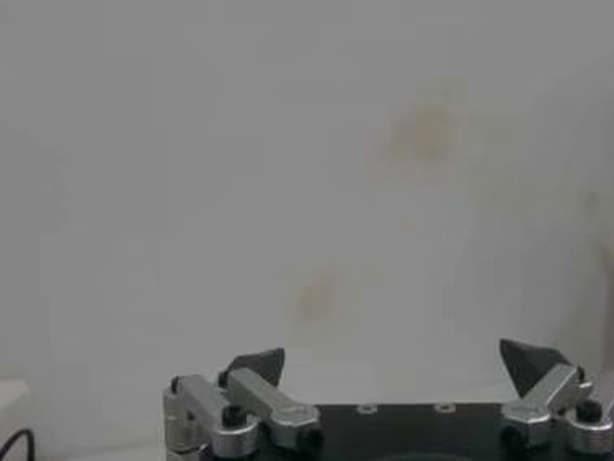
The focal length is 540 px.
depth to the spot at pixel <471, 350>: 679 mm
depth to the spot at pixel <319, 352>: 672 mm
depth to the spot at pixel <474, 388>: 669 mm
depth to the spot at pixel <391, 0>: 635 mm
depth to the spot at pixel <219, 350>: 669 mm
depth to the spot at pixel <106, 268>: 656 mm
